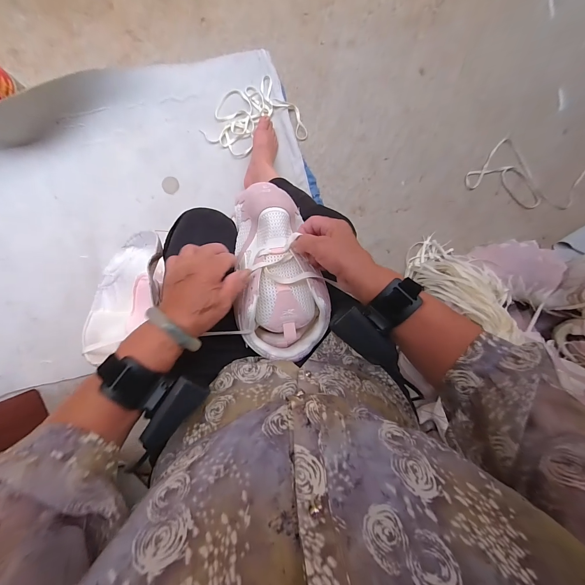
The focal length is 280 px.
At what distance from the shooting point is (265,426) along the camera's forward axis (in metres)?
0.224

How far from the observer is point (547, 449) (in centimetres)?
22.0

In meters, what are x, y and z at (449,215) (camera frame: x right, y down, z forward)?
(0.475, -0.240, 0.887)

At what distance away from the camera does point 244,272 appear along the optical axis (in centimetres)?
33.5

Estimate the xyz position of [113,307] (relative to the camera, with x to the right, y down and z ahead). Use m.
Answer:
(-0.306, 0.023, 0.469)

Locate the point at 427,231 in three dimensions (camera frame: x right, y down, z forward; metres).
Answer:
(0.399, -0.187, 0.864)

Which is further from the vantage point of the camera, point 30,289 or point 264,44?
point 264,44

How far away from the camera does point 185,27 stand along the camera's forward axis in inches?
29.93

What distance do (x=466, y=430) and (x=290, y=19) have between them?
42.42 inches

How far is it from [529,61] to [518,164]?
0.334 meters

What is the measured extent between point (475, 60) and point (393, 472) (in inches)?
44.53

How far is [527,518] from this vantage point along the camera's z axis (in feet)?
0.633

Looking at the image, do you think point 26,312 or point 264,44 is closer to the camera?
point 26,312

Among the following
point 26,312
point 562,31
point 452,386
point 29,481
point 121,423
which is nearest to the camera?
point 29,481

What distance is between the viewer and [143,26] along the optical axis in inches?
29.51

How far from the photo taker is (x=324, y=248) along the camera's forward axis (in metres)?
0.324

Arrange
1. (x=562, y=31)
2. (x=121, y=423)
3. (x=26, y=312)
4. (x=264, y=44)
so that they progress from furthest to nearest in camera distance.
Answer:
(x=562, y=31) → (x=264, y=44) → (x=26, y=312) → (x=121, y=423)

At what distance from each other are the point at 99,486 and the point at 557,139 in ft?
4.395

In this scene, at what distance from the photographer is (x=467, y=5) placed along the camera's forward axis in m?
0.837

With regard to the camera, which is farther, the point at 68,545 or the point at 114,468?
the point at 114,468

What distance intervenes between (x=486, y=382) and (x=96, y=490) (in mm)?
324

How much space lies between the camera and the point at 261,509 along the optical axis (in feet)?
0.599

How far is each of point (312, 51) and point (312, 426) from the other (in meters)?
1.006
